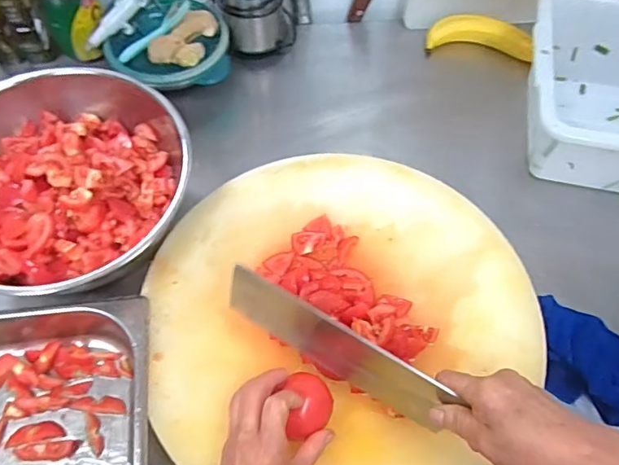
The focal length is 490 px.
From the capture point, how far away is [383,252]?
598 mm

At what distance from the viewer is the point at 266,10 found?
2.604 ft

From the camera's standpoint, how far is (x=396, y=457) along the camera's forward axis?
47.4 centimetres

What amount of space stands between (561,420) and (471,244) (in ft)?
0.915

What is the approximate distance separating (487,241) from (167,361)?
392 millimetres

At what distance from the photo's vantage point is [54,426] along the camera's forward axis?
0.542 meters

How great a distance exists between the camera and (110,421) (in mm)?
543

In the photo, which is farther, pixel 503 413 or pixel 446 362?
pixel 446 362

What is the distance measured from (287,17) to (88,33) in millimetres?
311

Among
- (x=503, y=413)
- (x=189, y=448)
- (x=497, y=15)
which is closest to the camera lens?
(x=503, y=413)

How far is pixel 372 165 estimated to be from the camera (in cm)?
66.1

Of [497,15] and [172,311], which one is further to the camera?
[497,15]

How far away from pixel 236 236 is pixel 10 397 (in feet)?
1.056

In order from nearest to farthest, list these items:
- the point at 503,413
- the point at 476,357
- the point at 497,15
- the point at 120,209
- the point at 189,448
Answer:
the point at 503,413
the point at 189,448
the point at 476,357
the point at 120,209
the point at 497,15

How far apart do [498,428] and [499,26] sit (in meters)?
0.700

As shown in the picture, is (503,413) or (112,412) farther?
(112,412)

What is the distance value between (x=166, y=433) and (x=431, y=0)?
0.757 metres

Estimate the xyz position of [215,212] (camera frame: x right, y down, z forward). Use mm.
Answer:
(-117, -23, 617)

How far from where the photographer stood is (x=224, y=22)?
0.804 m

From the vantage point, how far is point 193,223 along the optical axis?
24.01 inches

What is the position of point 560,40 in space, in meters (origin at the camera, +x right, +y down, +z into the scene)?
(0.386, -0.292, 0.788)

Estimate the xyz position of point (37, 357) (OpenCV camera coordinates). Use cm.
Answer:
(-32.3, 14.9, 57.0)

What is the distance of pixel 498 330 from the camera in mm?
539
